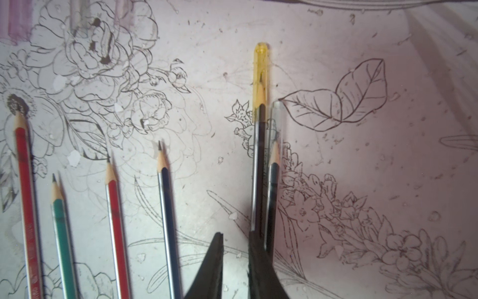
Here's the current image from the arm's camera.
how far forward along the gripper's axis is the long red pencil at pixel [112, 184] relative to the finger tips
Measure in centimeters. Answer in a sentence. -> The long red pencil at pixel [112, 184] lies ahead of the gripper tips, along the gripper axis, by 3.5 cm.
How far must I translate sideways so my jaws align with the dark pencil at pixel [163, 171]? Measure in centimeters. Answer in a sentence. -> The lateral offset of the dark pencil at pixel [163, 171] from the gripper fingertips is 5.0 cm to the left.
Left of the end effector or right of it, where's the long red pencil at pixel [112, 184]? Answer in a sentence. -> From the hand's current position, the long red pencil at pixel [112, 184] is to the left.
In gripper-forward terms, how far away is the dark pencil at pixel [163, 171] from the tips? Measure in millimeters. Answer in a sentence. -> Along the gripper's pointing direction, the dark pencil at pixel [163, 171] lies ahead of the fingertips by 34 mm.
